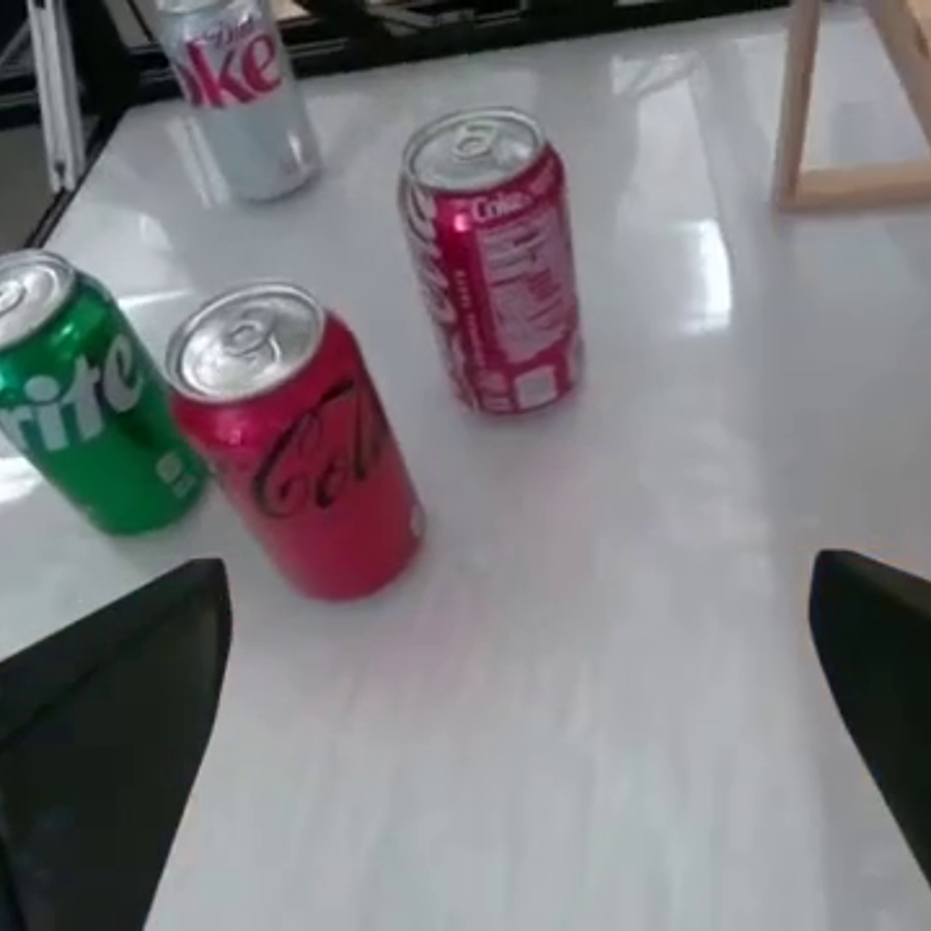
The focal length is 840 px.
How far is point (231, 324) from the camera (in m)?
0.28
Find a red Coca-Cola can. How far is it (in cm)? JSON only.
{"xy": [278, 412], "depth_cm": 25.8}
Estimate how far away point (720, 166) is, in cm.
47.8
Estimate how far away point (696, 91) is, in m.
0.53
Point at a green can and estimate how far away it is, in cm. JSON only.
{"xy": [53, 371], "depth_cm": 30.6}
